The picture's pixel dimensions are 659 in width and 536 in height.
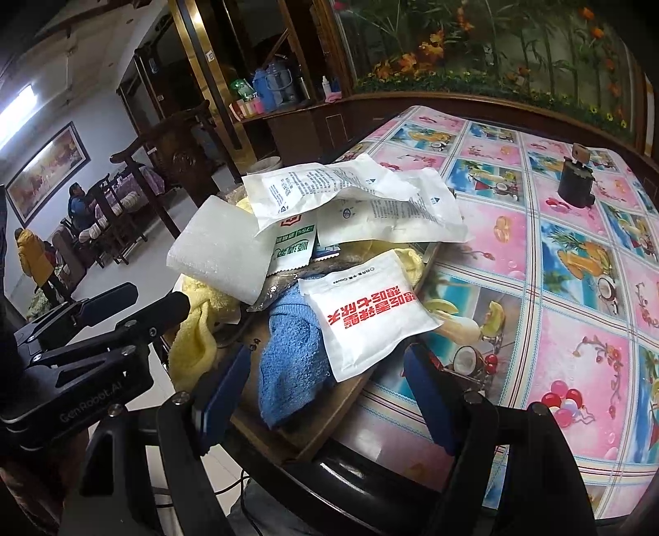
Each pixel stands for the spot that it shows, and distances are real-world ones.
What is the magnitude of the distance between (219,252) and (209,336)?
6.3 cm

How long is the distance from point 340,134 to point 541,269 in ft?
5.01

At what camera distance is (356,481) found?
0.430ft

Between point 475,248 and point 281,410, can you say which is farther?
point 475,248

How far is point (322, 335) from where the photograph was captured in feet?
0.51

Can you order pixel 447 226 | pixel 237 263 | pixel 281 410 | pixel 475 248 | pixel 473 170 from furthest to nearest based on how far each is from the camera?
1. pixel 473 170
2. pixel 475 248
3. pixel 447 226
4. pixel 237 263
5. pixel 281 410

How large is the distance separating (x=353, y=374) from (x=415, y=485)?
0.09 metres

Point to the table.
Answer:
(556, 264)

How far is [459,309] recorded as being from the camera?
0.20 metres

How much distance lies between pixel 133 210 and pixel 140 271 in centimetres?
91.5

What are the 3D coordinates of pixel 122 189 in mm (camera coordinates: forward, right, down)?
(2184, -2439, -1065)

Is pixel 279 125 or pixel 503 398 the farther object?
pixel 279 125

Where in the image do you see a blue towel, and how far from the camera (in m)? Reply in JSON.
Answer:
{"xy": [293, 363], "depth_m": 0.138}

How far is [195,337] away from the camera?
0.17 metres

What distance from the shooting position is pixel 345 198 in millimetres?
183

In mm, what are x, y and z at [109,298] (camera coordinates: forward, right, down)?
(142, -165, 15)

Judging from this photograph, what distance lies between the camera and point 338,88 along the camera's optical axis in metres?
1.25

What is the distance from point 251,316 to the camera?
0.23 metres

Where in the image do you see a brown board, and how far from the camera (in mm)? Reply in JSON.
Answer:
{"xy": [346, 396], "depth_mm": 146}

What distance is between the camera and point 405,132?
47.8 cm
